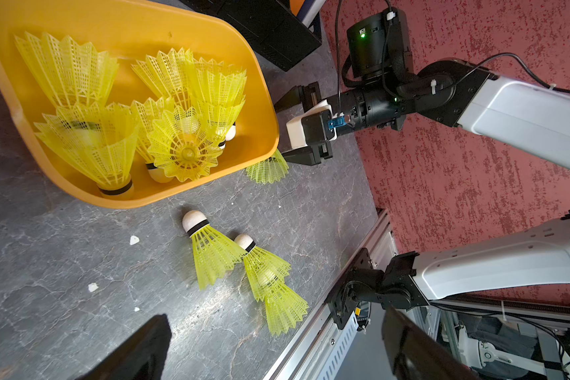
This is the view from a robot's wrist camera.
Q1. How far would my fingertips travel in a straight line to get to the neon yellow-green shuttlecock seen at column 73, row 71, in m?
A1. 0.227 meters.

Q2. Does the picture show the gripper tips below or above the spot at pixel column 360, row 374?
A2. Above.

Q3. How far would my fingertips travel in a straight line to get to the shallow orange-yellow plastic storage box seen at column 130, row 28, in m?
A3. 0.278 meters.

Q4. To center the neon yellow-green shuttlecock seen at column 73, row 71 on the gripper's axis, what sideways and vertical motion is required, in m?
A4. 0.159 meters left / 0.092 meters up.

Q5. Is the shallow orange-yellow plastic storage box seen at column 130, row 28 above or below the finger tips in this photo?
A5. Above.

